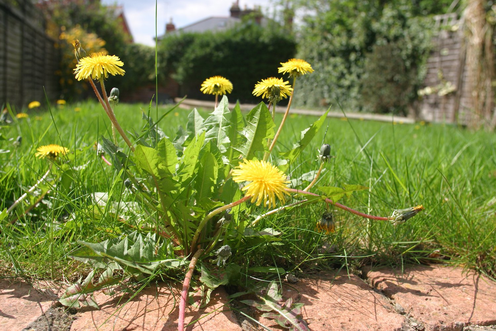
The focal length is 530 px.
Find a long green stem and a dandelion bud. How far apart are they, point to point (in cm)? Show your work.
Long green stem: at (342, 206), depth ≈ 40.4 cm
Dandelion bud: at (405, 213), depth ≈ 40.4 cm
Difference across the image ≈ 4.9 cm
Depth difference = 40.4 - 40.4 = 0.0 cm
Distance = √(difference across the image² + depth difference²) = √(4.9² + 0.0²) = 4.9 cm
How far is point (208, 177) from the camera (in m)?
0.404
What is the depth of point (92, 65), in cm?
38.4
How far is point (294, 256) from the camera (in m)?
0.447
